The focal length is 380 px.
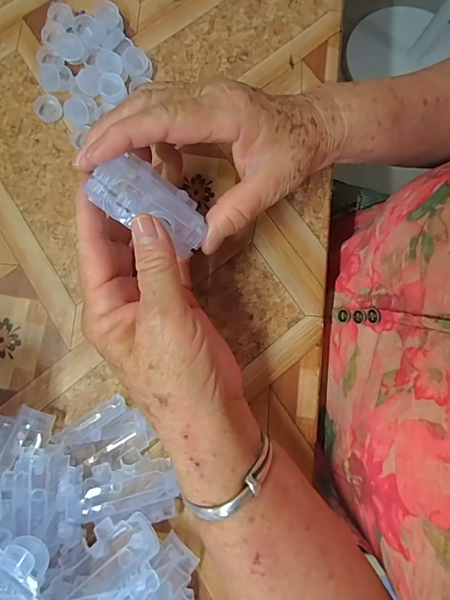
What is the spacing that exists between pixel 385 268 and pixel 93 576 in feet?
0.888

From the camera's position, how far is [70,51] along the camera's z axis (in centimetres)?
28.4

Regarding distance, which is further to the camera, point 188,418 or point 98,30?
point 98,30

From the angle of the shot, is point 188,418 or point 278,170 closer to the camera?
point 188,418

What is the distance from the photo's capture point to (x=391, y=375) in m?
0.251

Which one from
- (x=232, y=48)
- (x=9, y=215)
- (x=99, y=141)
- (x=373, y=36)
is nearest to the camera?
(x=99, y=141)

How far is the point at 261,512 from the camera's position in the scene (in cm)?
19.6

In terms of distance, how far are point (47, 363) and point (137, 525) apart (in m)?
0.118

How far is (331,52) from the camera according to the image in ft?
1.012

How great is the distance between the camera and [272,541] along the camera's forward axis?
0.196 meters

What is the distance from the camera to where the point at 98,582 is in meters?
0.230

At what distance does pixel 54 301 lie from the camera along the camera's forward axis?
0.878 feet

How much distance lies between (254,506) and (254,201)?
16.0cm

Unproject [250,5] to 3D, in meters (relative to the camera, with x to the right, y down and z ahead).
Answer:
(0.022, -0.259, 0.311)

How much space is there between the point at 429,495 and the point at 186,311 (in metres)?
0.159

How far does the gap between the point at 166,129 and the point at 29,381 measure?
0.193m

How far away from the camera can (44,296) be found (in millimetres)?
268

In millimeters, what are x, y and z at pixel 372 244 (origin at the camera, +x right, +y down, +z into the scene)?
(113, -44, 295)

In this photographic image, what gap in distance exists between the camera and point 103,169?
0.624ft

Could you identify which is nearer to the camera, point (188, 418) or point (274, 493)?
point (188, 418)

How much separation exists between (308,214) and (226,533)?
21.0 cm

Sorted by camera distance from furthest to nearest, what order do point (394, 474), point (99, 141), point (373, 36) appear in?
point (373, 36)
point (394, 474)
point (99, 141)

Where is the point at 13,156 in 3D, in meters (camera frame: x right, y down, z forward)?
(-0.166, -0.113, 0.279)
